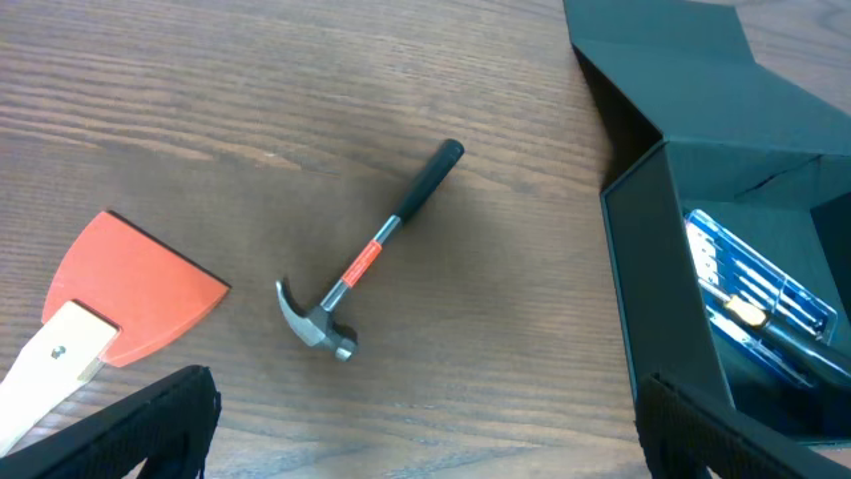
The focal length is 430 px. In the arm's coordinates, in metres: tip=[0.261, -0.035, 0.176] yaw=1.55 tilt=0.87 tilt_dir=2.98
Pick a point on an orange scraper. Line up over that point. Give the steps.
Orange scraper: at (130, 294)
Spot straight below the gripper: (376, 410)
Offset right in the picture ≈ -0.151 m
Offset up in the picture ≈ 0.062 m
Picture right, in the arm's axes = (cos(yaw), sin(yaw)) = (cos(1.55), sin(1.55)) = (0.021, 1.000)
Picture up, in the arm's axes = (-sin(yaw), cos(yaw)) = (-1.000, 0.021)
Move = offset right * picture right + offset up * picture up = -0.151 * (0.021, 1.000) + 0.062 * (-1.000, 0.021) = (-0.065, -0.150) m
Target = tip + move = (0.261, -0.035) + (-0.065, -0.150) = (0.196, -0.185) m
Distance to move = sqrt((-0.065)^2 + (-0.150)^2) = 0.163 m
Lined up before the move (within 0.02 m)? 0.163 >= 0.02, so no
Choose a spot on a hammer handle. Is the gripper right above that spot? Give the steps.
Hammer handle: at (450, 152)
Spot straight below the gripper: (376, 410)
Offset right in the picture ≈ 0.045 m
Offset up in the picture ≈ 0.186 m
Picture right, in the arm's axes = (cos(yaw), sin(yaw)) = (cos(1.55), sin(1.55)) = (0.021, 1.000)
Picture up, in the arm's axes = (-sin(yaw), cos(yaw)) = (-1.000, 0.021)
Move = offset right * picture right + offset up * picture up = 0.045 * (0.021, 1.000) + 0.186 * (-1.000, 0.021) = (-0.185, 0.049) m
Target = tip + move = (0.261, -0.035) + (-0.185, 0.049) = (0.076, 0.014) m
Distance to move = sqrt((-0.185)^2 + 0.049^2) = 0.191 m
Lined up (within 0.02 m)? 0.191 >= 0.02, so no
